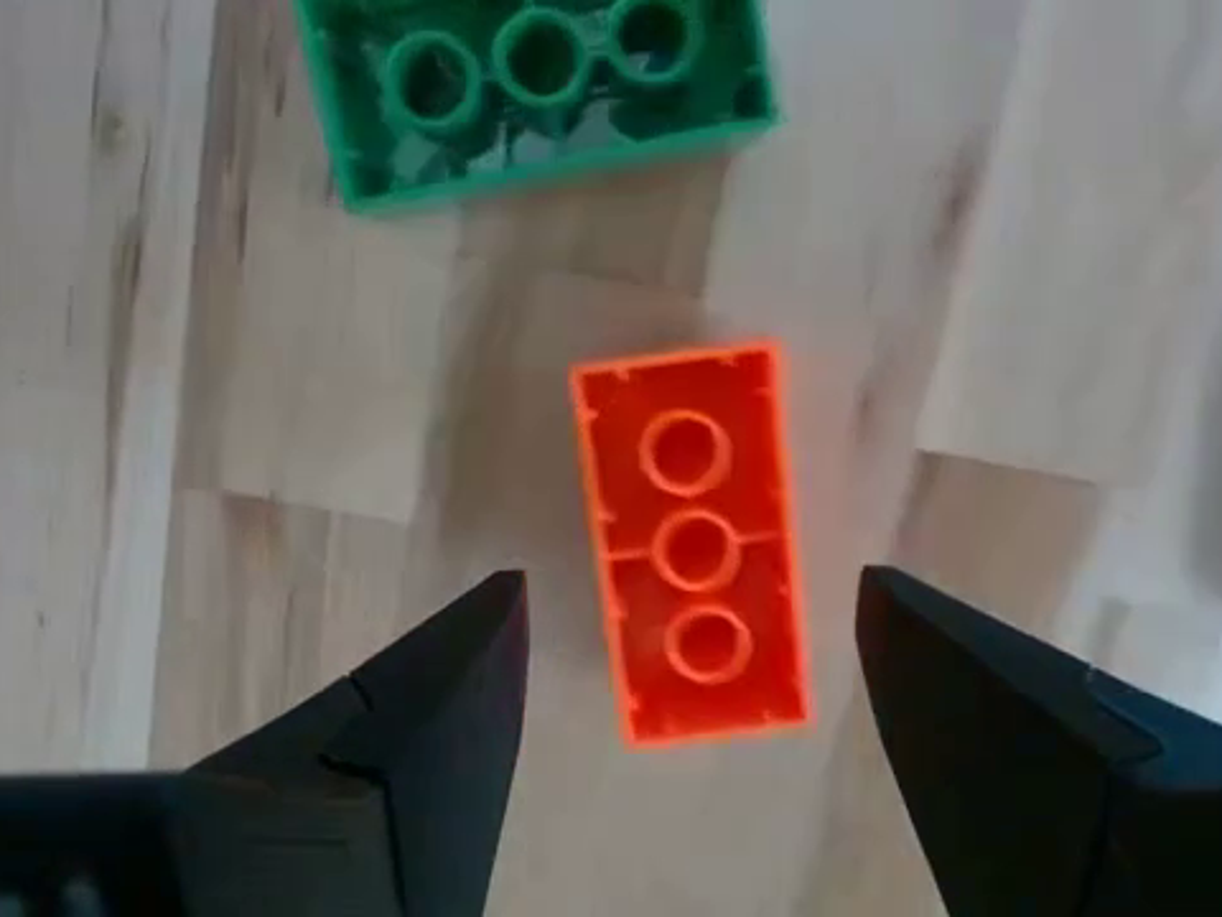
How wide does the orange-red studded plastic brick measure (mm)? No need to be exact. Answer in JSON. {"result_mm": 31}
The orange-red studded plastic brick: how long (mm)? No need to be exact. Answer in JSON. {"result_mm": 63}
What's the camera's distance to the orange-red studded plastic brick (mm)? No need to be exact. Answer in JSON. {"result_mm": 131}
